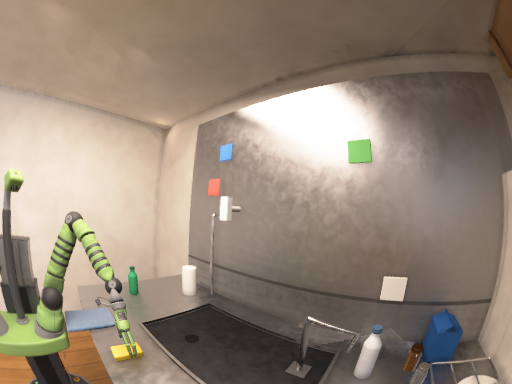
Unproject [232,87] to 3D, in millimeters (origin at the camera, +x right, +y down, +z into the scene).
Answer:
(-207, -919, 1594)

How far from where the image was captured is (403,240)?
71.0cm

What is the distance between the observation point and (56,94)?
120.2 centimetres

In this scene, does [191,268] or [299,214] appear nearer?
[299,214]

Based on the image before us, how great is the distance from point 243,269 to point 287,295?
33.9 cm

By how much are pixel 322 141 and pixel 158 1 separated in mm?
1217

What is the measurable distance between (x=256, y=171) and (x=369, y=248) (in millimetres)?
787

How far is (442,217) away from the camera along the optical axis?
0.606 meters

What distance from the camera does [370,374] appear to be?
45.1 centimetres

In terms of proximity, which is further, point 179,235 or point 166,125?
point 166,125

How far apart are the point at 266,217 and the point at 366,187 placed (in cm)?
58.3

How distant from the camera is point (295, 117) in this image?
1.114 meters

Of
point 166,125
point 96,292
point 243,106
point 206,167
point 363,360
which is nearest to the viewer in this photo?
point 363,360

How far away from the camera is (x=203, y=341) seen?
72.9cm

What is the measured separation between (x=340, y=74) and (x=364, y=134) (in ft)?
2.032

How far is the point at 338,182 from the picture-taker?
36.73 inches

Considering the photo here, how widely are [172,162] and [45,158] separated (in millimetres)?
1586

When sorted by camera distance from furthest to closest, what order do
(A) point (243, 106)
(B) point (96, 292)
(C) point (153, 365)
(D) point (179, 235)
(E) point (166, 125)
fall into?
(E) point (166, 125), (D) point (179, 235), (A) point (243, 106), (B) point (96, 292), (C) point (153, 365)

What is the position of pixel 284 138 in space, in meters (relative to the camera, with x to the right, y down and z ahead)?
(0.168, -0.315, 1.146)

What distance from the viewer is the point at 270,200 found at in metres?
1.160

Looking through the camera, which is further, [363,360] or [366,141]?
[366,141]

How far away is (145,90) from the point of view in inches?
60.65

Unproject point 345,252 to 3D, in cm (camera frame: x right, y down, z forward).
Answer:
(43.1, 29.1, 87.0)
